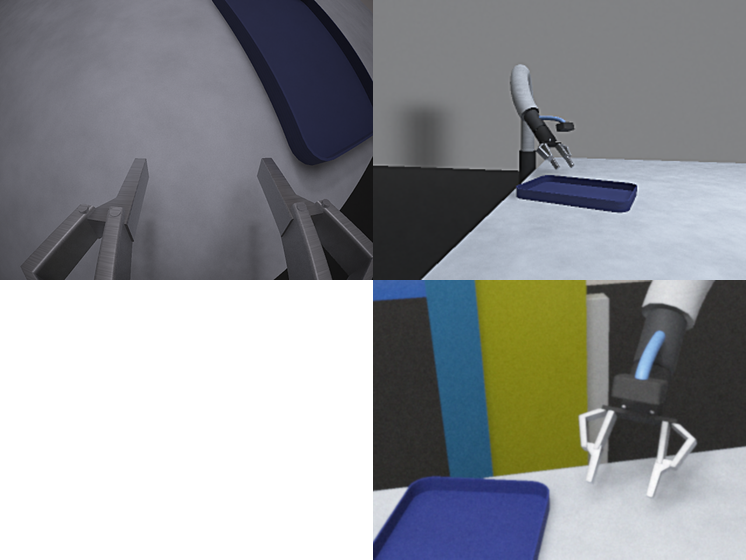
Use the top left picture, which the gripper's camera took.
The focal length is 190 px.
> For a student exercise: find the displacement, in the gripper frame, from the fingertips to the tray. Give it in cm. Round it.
12 cm right, 5 cm up and 9 cm forward
